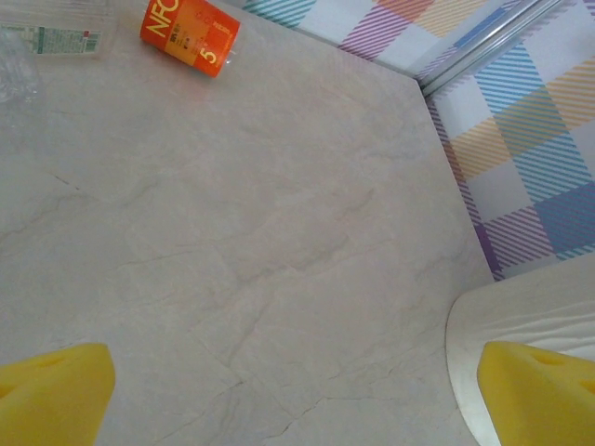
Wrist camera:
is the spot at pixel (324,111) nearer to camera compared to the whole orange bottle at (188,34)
no

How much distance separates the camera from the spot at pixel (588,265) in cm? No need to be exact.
37 centimetres

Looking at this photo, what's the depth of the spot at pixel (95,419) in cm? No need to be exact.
9 centimetres

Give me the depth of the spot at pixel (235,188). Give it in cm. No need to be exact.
35 centimetres

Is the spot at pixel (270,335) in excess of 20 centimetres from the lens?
yes

